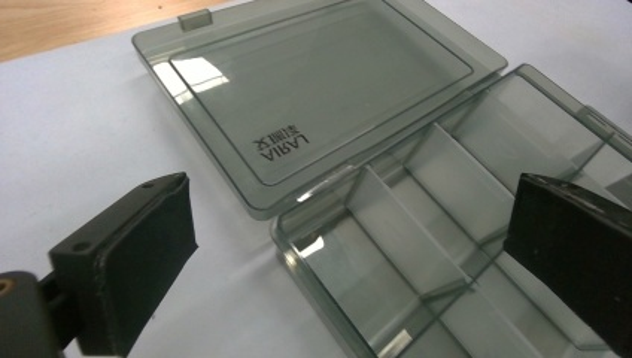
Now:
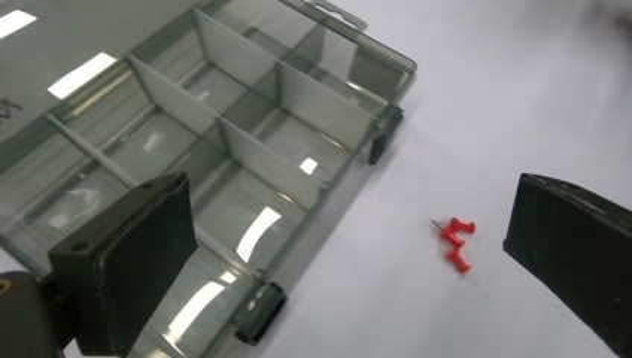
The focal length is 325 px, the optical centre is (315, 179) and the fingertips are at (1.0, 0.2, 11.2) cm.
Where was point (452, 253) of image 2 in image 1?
out of view
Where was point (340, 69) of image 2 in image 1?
[602, 180]
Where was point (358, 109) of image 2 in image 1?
out of view
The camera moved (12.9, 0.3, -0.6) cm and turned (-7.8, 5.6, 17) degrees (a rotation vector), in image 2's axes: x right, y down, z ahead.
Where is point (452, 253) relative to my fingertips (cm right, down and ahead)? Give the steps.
In image 1: out of view, so can't triangulate
Depth ~ 18.6 cm
Right of the camera = (x - centre x) * depth / focal length = (452 - 315) * 18.6 / 325 = 7.8 cm
Down from the camera = (y - centre y) * depth / focal length = (253 - 179) * 18.6 / 325 = 4.2 cm
Offset = (right, down, depth) - fingertips = (7.8, 4.2, 18.6) - (1.0, 0.2, 11.2) = (6.8, 4.0, 7.4) cm
Between the fingers? no
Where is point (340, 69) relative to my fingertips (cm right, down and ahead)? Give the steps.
In image 1: (602, 180)
Lens distortion: small
With the camera's turn undone = (602, 180) rotated by (7.8, -5.6, -17) degrees = (539, 62)
Disparity in x = 539 - 340 = 199 px
Pixels from centre = 539 - 315 = 224 px
Depth = (focal length * move right - pixels from centre * move ahead) / disparity = (325 * 12.9 - 224 * (-0.6)) / 199 = (4192.5 - (-134.4)) / 199 = 4326.9 / 199 = 21.7 cm
Right of the camera = (x - centre x) * depth / focal length = (340 - 315) * 21.7 / 325 = 1.7 cm
Down from the camera = (y - centre y) * depth / focal length = (69 - 179) * 21.7 / 325 = -7.3 cm
Offset = (right, down, depth) - fingertips = (1.7, -7.3, 21.7) - (1.0, 0.2, 11.2) = (0.7, -7.5, 10.5) cm
Between the fingers? no
